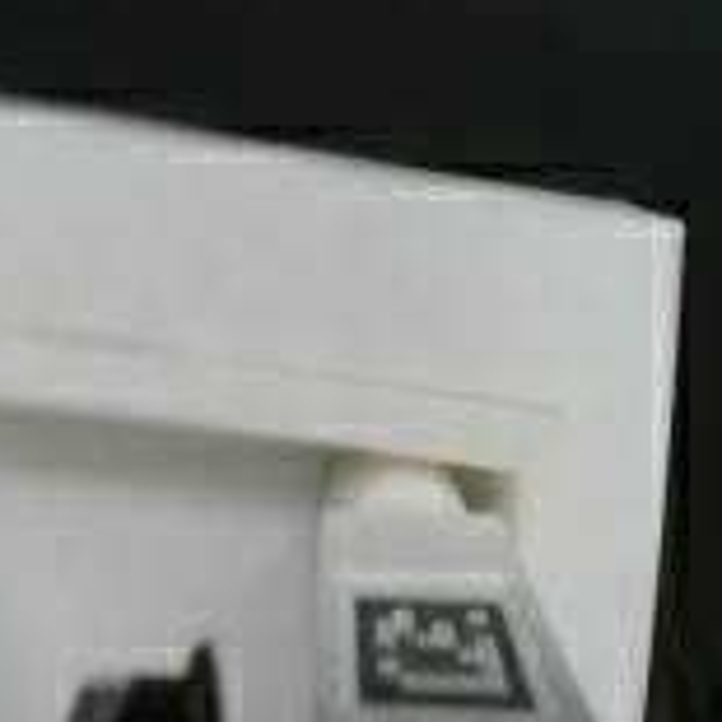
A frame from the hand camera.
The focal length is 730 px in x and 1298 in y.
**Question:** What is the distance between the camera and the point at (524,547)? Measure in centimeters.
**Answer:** Somewhere near 13.5 cm.

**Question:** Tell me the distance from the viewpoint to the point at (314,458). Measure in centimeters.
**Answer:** About 15.7 cm from the camera.

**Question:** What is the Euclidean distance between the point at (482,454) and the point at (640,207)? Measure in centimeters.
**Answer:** I get 5.4 cm.

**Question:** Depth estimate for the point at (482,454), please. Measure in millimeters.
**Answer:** It's roughly 132 mm from the lens.

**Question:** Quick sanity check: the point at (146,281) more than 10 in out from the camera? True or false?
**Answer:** False

